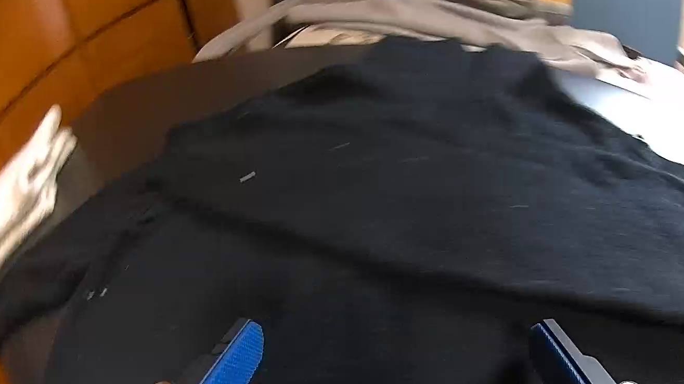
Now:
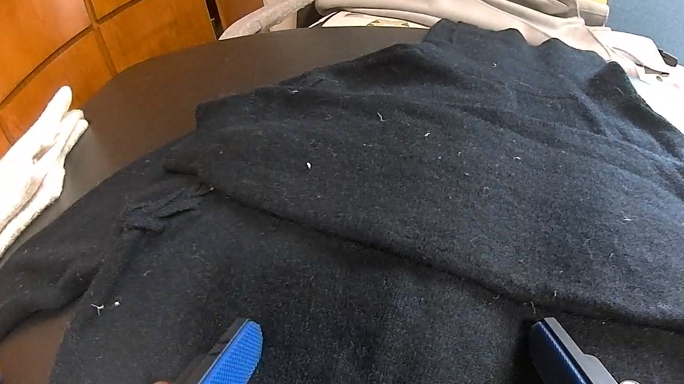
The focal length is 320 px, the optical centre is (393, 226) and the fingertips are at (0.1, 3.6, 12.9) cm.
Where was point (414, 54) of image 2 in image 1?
[348, 73]
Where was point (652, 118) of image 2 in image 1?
[577, 111]
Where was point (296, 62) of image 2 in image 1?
[254, 85]
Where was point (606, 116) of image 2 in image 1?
[527, 113]
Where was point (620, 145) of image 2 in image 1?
[531, 140]
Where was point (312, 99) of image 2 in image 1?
[257, 121]
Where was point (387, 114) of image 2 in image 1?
[320, 130]
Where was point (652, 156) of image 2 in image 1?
[569, 147]
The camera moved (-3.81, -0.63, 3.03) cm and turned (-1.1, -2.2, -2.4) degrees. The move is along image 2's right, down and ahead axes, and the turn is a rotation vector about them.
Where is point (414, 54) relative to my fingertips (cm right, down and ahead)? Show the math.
Same point in image 1: (348, 73)
Lens distortion: too large to triangulate
Depth ~ 20.8 cm
Right of the camera ~ 1.5 cm
Down from the camera ~ -12.5 cm
Offset = (right, down, depth) - fingertips = (1.5, -12.5, 20.8) - (0.1, 3.6, 12.9) = (1.4, -16.1, 7.9) cm
Between the fingers? no
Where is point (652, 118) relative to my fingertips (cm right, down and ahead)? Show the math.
Same point in image 1: (577, 111)
Lens distortion: too large to triangulate
Depth ~ 17.1 cm
Right of the camera ~ 19.4 cm
Down from the camera ~ -8.1 cm
Offset = (right, down, depth) - fingertips = (19.4, -8.1, 17.1) - (0.1, 3.6, 12.9) = (19.3, -11.7, 4.2) cm
Between the fingers? no
